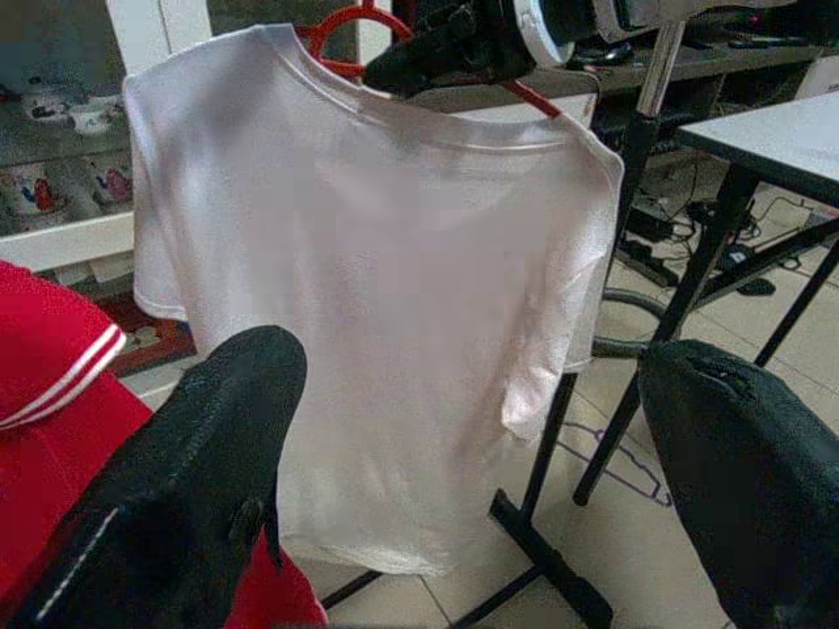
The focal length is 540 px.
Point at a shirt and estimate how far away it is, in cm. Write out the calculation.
Position in the image: (380, 262)
Edge pixels: (135, 237), (560, 376)
Size in pixels = √((560 − 135)² + (376 − 237)²) = 447 px
Real size ≈ 36.2 cm
Depth = focal length × real size ÷ size in pixels = 540 × 36.2 ÷ 447 = 43.7 cm
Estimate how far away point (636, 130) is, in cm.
53.2
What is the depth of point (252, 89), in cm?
36.1
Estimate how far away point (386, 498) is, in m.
0.598
